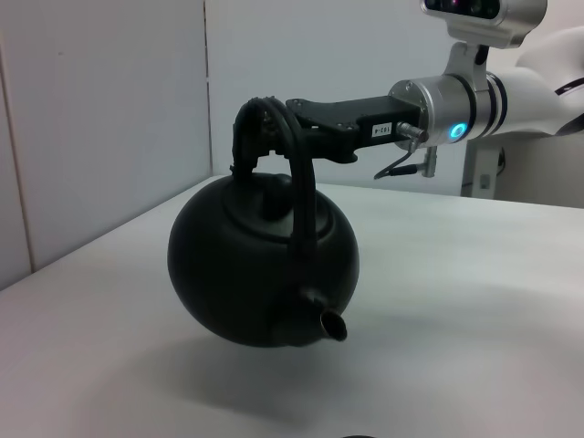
What depth does the camera see the handle at [297, 173] at? Reply in plain English.
Estimated at 31.8 centimetres.

Estimate the distance between the camera and the spot at pixel [502, 159]. Reply in plain English.
Estimated at 181.8 centimetres.

What's the 3D distance the spot at pixel [53, 230] to the handle at [297, 173]? Reply in plain English.
It's about 37.2 centimetres.

Depth to the spot at pixel [290, 214], please. Reply in plain English.
It's about 34.8 centimetres away.

For this image, is the camera closer to the spot at pixel [370, 172] or not, when compared with the spot at pixel [206, 200]? Return a boolean.
False

Looking at this photo, what's the depth of the spot at pixel [431, 24]? Reply in plain English.
Estimated at 76.2 centimetres.

Which of these is closer to the viewer: the spot at pixel [498, 146] or the spot at pixel [53, 230]? Reply in plain English.
The closer one is the spot at pixel [53, 230].

